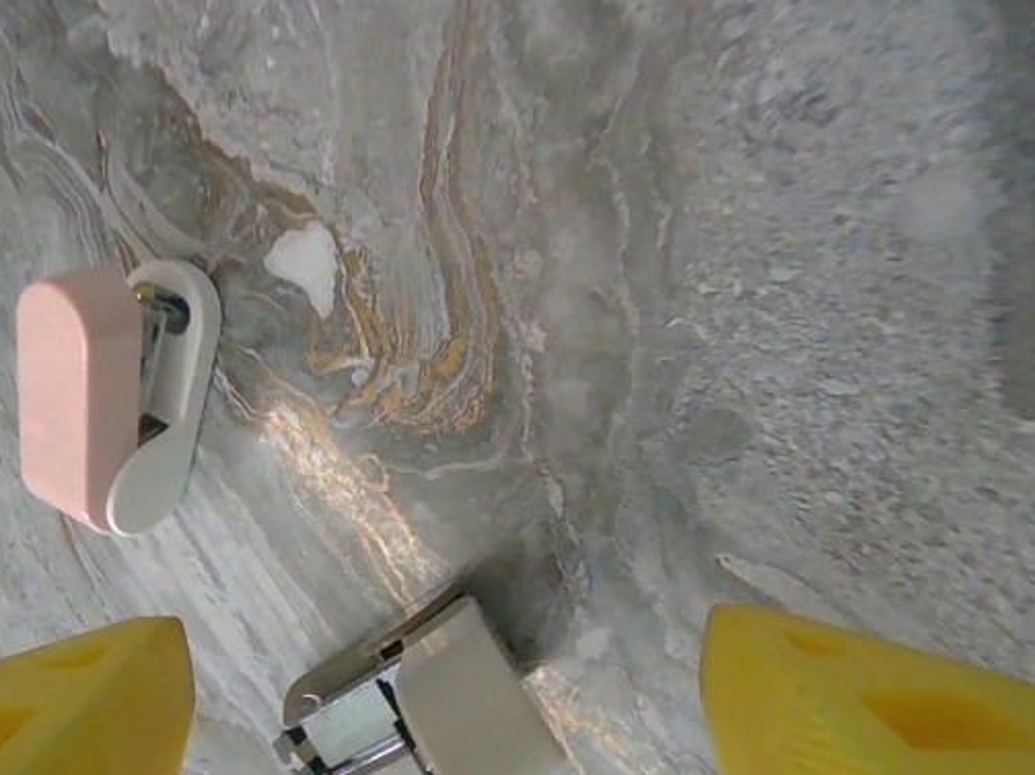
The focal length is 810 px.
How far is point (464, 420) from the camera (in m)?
0.176
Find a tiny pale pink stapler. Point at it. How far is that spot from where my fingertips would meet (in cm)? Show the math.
Where the fingertips would meet: at (446, 648), depth ≈ 9.3 cm
Tiny pale pink stapler: at (116, 352), depth ≈ 17.1 cm
Forward = object depth - fingertip depth = 17.1 - 9.3 = 7.8 cm
Right of the fingertips ≈ -7.0 cm
Down from the fingertips ≈ -3.4 cm
Straight-line distance = sqrt(forward^2 + right^2 + down^2) = sqrt(7.8^2 + (-7.0)^2 + (-3.4)^2) = 11.0 cm
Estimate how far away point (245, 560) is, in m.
0.204
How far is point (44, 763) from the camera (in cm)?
6.2
